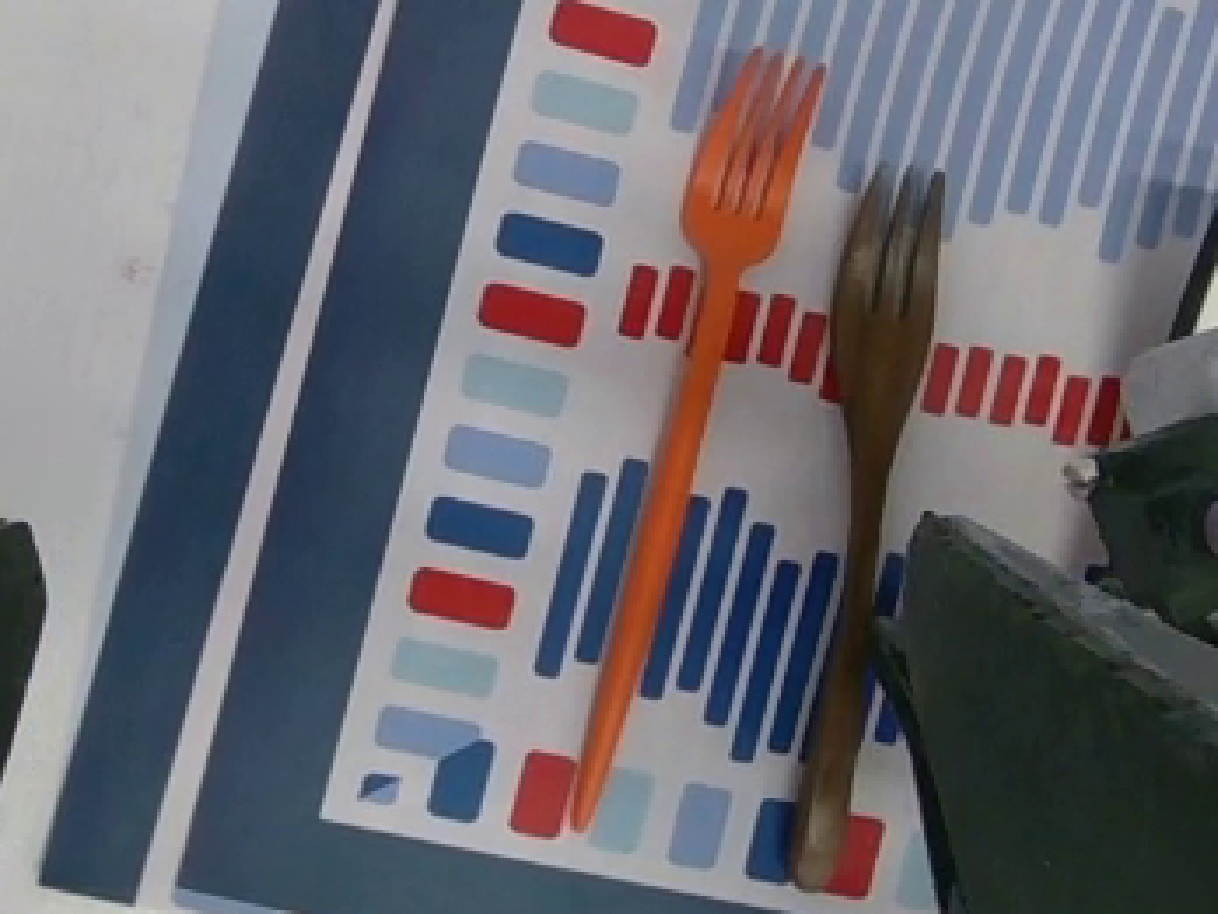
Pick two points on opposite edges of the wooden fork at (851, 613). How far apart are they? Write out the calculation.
Physical size ≈ 16.4 cm
Endpoints: (820, 892), (900, 175)
Size in the image = √((900 − 820)² + (892 − 175)²) = 721 px
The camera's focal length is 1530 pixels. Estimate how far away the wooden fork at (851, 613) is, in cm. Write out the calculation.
Distance = focal length × physical size / size in the image = 1530 × 16.4 / 721 = 34.8 cm
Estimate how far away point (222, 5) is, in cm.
33.1
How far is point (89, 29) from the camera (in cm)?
32.8
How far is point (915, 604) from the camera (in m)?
0.148
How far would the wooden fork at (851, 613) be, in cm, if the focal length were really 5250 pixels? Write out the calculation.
Distance = focal length × physical size / size in the image = 5250 × 16.4 / 721 = 119.4 cm
